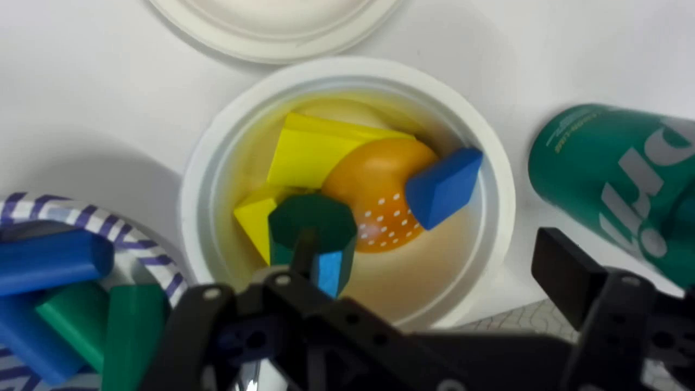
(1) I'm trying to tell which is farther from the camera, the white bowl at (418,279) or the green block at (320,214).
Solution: white bowl
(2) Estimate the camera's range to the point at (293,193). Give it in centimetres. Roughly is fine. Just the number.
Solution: 19
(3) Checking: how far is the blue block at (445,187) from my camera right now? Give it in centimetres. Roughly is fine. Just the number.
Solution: 18
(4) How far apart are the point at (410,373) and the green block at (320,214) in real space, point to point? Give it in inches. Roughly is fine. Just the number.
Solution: 4
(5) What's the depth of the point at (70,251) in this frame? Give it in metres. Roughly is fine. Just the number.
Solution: 0.21
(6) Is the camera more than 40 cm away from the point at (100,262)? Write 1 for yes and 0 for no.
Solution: 0
